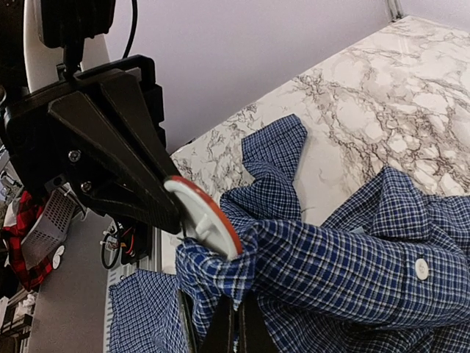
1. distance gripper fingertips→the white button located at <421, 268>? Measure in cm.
approximately 11.6 cm
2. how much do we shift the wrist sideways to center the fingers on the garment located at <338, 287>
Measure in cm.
right: 5.3 cm
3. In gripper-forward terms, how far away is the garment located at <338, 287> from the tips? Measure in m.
approximately 0.012 m
